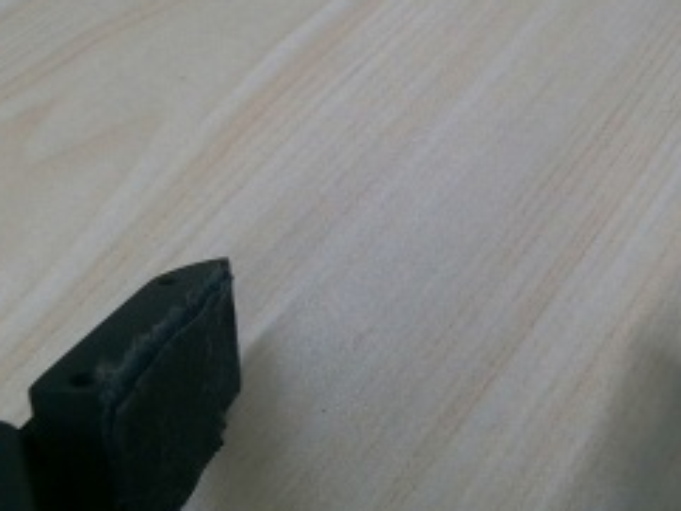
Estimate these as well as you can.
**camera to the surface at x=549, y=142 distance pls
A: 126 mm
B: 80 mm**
A

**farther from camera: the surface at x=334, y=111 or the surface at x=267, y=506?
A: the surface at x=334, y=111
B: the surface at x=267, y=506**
A

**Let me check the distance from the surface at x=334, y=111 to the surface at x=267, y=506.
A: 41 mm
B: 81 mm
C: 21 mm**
B

